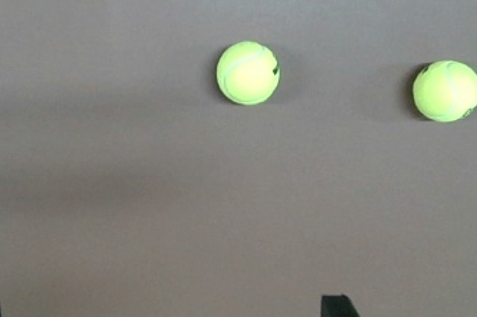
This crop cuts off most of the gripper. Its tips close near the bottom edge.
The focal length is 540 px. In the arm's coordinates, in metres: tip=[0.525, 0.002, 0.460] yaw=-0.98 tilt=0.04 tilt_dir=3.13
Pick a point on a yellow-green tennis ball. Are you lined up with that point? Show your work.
Yellow-green tennis ball: pixel (248, 76)
Spot straight below the gripper: (193, 101)
Error right in the picture ≈ 0.058 m
Error up in the picture ≈ 0.034 m
Picture right, in the arm's axes = (cos(yaw), sin(yaw)) = (cos(-0.98), sin(-0.98)) = (0.557, -0.830)
Picture up, in the arm's axes = (-sin(yaw), cos(yaw)) = (0.830, 0.557)
Move = error right × picture right + error up × picture up = 0.058 × (0.557, -0.830) + 0.034 × (0.830, 0.557) = (0.061, -0.029) m
Target = tip + move = (0.525, 0.002) + (0.061, -0.029) = (0.586, -0.027) m
Length of the move = √(0.061² + (-0.029)²) = 0.068 m
Lined up (within 0.02 m)? 0.068 ≥ 0.02, so no
